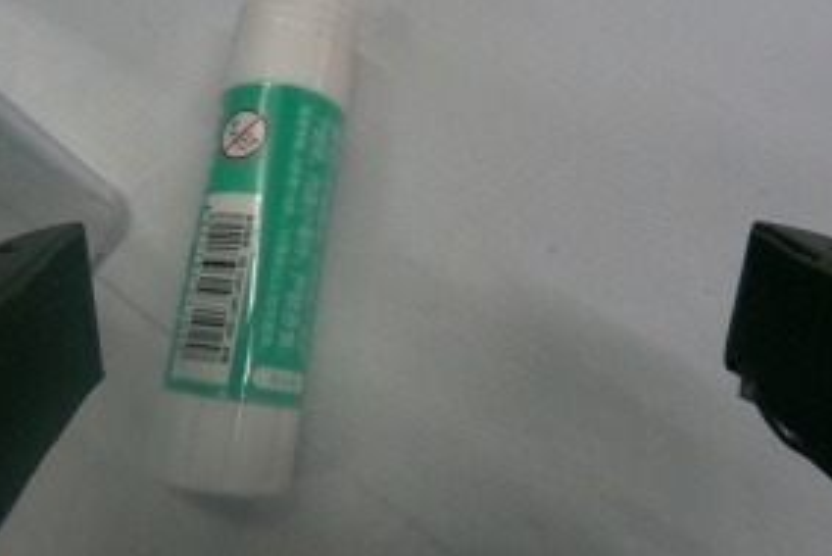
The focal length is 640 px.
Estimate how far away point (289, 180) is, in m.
0.116
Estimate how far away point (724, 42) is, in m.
0.146
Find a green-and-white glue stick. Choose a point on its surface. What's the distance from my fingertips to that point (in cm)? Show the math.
Where the fingertips would meet: at (402, 242), depth ≈ 11.2 cm
Green-and-white glue stick: at (260, 239), depth ≈ 11.1 cm
Forward = object depth - fingertip depth = 11.1 - 11.2 = -0.1 cm
Right of the fingertips ≈ -2.5 cm
Down from the fingertips ≈ 0.0 cm
Distance = sqrt(forward^2 + right^2 + down^2) = sqrt((-0.1)^2 + (-2.5)^2 + 0.0^2) = 2.5 cm
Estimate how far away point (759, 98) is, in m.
0.141
